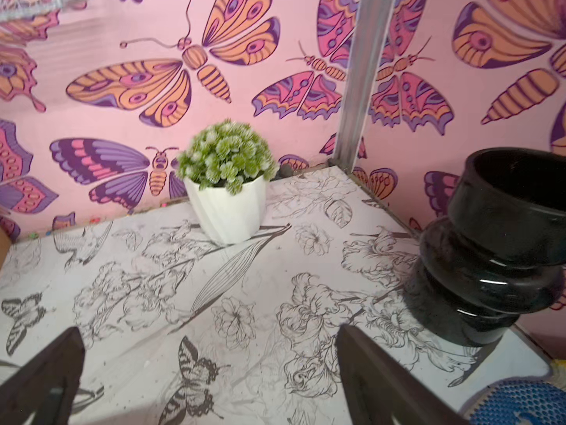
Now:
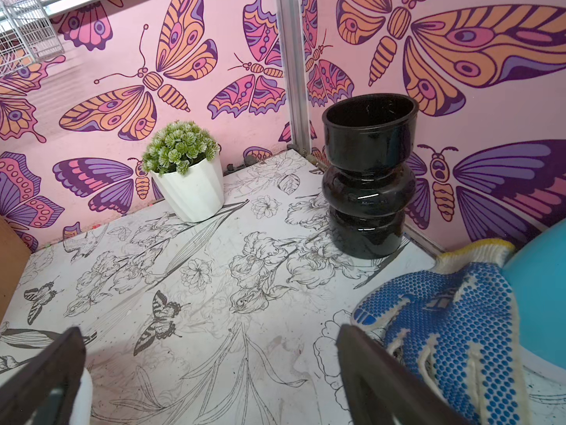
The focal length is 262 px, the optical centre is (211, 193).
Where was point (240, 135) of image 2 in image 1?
[280, 140]
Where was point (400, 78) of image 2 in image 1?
[546, 128]
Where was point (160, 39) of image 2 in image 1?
[215, 5]
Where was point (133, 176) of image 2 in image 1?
[149, 169]
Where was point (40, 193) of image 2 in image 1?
[30, 173]
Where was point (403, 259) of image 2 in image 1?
[505, 353]
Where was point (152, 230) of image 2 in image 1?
[171, 243]
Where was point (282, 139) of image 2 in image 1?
[323, 151]
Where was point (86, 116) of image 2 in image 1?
[102, 87]
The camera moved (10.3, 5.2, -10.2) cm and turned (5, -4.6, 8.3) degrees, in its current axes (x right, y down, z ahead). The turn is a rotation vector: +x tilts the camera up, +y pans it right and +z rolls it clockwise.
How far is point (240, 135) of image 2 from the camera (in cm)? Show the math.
Match in image 1: (280, 140)
Lens distortion: small
With the camera's turn undone = (280, 140) rotated by (-5, 4.6, -8.3) degrees = (295, 151)
Disparity in x = 295 - 240 = 55 px
Pixels from centre = 295 - 211 = 84 px
Depth = (focal length * move right - pixels from centre * move ahead) / disparity = (262 * 10.3 - 84 * (-10.2)) / 55 = (2698.6 - (-856.8)) / 55 = 3555.4 / 55 = 64.6 cm
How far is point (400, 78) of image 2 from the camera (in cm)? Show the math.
Match in image 1: (546, 128)
Lens distortion: small, but non-square pixels can throw off triangulation
Depth ≈ 35.4 cm
